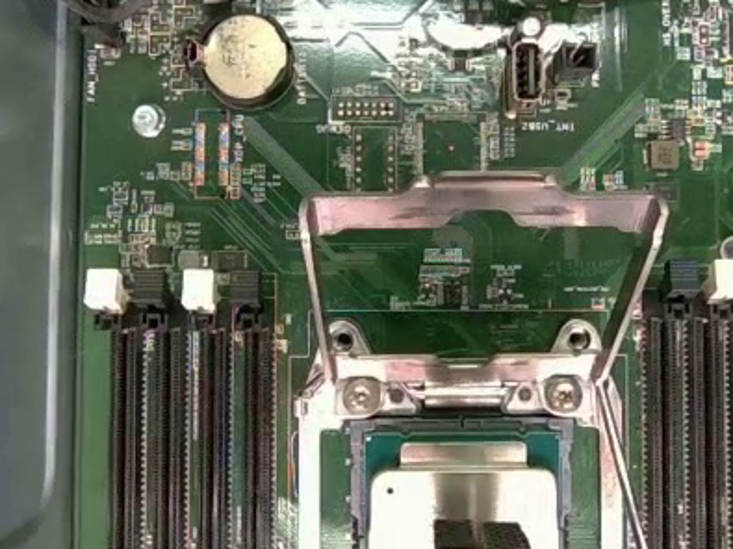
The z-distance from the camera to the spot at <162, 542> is 18 centimetres.
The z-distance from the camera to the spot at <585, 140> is 17 centimetres.
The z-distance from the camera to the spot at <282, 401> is 17 centimetres.
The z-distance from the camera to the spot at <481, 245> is 17 centimetres.
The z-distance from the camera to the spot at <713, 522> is 17 centimetres.
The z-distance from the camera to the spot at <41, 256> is 17 centimetres.
